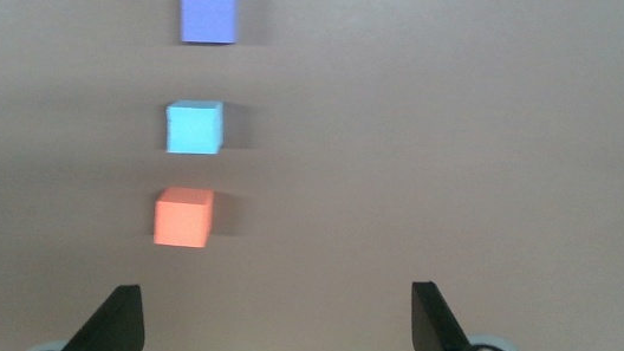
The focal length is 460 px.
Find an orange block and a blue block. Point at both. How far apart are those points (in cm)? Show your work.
Orange block: at (182, 208), depth ≈ 59.3 cm
Blue block: at (208, 11), depth ≈ 54.1 cm
Difference in the image plane ≈ 24.8 cm
Depth difference = 59.3 - 54.1 = 5.2 cm
Distance = sqrt(difference in the image plane^2 + depth difference^2) = sqrt(24.8^2 + 5.2^2) = 25.3 cm
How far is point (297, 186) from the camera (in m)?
0.65
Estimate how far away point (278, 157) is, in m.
0.64
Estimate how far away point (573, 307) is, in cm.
72.1
